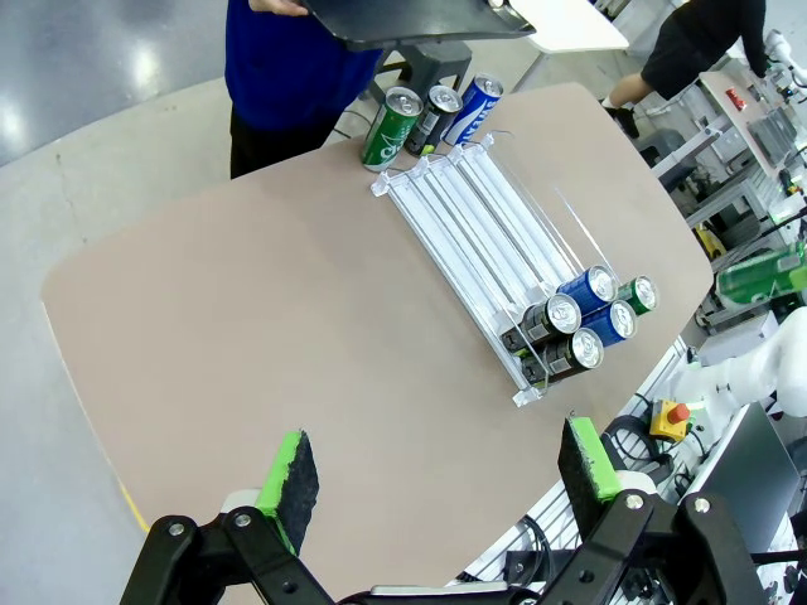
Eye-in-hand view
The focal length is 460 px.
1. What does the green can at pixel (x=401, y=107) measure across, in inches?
2.0 in.
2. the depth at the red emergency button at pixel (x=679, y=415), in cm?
79.4 cm.
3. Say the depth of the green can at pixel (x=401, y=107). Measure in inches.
21.7 in.
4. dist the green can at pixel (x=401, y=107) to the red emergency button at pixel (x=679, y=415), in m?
0.776 m.
